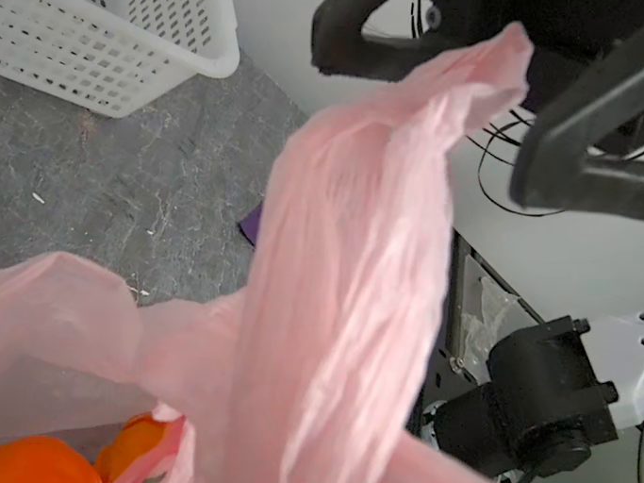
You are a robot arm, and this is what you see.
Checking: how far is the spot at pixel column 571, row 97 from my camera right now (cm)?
12.2 centimetres.

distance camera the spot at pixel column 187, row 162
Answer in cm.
51.2 centimetres.

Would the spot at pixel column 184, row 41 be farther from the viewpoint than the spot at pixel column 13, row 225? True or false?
True.

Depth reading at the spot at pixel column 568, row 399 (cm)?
46.1 centimetres.

